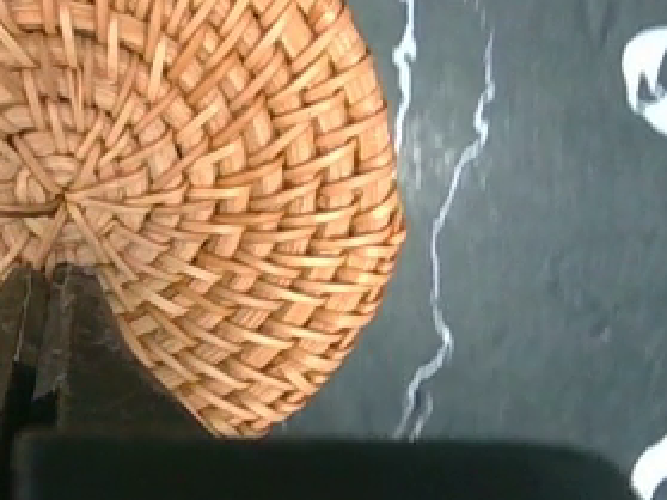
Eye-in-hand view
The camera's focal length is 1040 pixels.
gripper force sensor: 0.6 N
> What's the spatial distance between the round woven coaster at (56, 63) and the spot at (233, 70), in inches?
0.9 inches
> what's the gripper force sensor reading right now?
0.6 N
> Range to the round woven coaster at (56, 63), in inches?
5.3 inches from the camera.
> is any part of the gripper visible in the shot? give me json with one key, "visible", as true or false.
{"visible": true}
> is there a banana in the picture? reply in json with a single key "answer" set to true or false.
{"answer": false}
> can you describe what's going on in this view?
a round, tan woven mat sits on a dark grey surface with white, crack-like veins running across it. dark gripper parts show at the lower left and along the bottom edge. a couple of white shapes are partly visible at the right side.
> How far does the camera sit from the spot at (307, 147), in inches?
Estimated at 5.6 inches.
